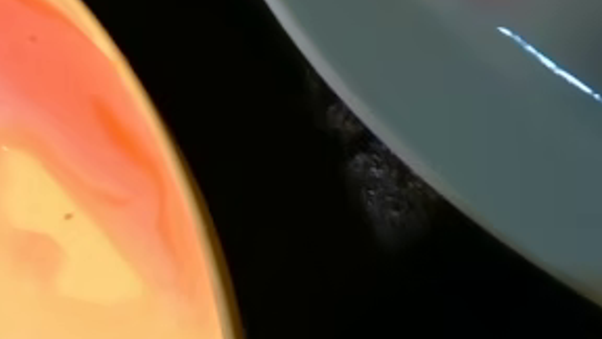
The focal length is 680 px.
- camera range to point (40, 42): 0.10 metres
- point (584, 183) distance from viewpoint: 0.07 metres
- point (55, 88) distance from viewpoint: 0.10 metres
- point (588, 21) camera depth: 0.07 metres
